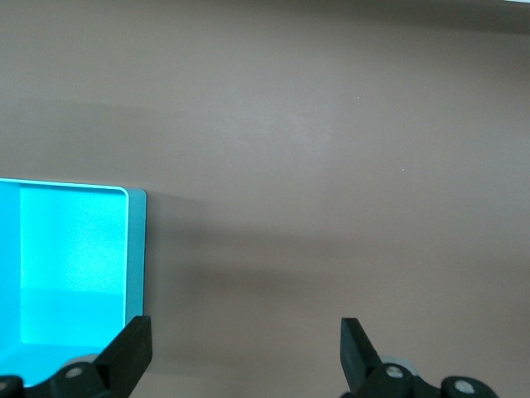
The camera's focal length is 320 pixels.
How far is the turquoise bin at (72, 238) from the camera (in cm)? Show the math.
Physical span ≈ 30.9 cm
Edges: (73, 183), (73, 357)
Span in the image = 357 - 183 = 174 px
Distance = focal length · physical span / span in the image = 320 · 30.9 / 174 = 56.8 cm
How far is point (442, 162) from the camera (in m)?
0.571
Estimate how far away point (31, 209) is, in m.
0.568
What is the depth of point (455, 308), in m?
0.602
